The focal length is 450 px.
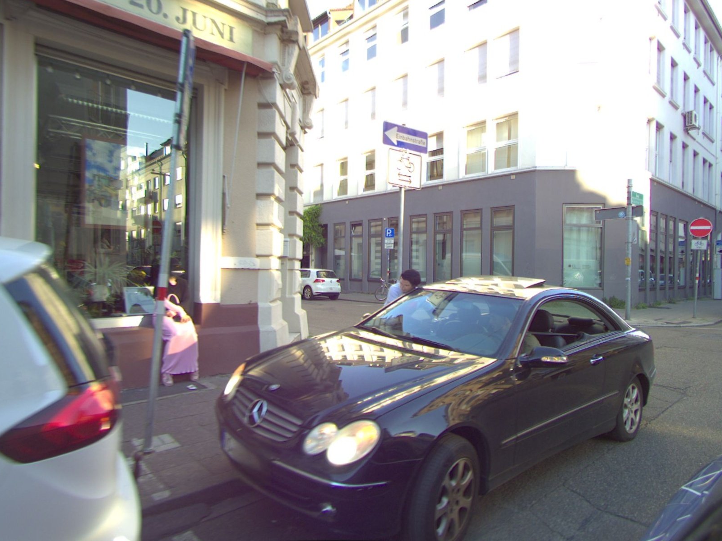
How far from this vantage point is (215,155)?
5700 mm

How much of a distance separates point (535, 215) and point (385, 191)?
8.04 m

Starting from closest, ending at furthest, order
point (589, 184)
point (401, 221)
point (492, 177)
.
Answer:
point (589, 184)
point (492, 177)
point (401, 221)

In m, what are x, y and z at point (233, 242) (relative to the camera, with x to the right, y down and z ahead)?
(-1.71, -0.36, 5.89)

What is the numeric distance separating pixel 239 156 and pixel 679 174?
22780mm

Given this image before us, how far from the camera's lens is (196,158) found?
5.75 meters

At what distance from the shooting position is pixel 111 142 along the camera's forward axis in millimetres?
5420

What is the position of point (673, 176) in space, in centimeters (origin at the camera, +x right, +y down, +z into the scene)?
(1379, -400, 2064)

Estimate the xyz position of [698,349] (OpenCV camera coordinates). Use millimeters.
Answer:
(6104, 1374, 8512)

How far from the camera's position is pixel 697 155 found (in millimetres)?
23654

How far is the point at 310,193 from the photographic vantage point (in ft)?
91.2

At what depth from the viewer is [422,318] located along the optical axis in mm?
4466

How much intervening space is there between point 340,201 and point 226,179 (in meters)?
20.1

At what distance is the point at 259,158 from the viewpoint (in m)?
6.13

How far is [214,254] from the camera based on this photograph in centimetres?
573

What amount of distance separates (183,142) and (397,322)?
2658 millimetres

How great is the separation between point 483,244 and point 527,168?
11.1ft

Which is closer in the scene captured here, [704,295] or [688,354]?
[688,354]

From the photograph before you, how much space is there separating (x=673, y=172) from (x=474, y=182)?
9.06 meters

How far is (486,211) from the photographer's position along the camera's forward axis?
749 inches

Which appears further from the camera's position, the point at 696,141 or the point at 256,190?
the point at 696,141

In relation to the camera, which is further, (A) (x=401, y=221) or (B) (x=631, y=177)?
(A) (x=401, y=221)

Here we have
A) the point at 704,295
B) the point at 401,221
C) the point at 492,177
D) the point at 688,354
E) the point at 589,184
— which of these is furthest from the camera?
the point at 704,295
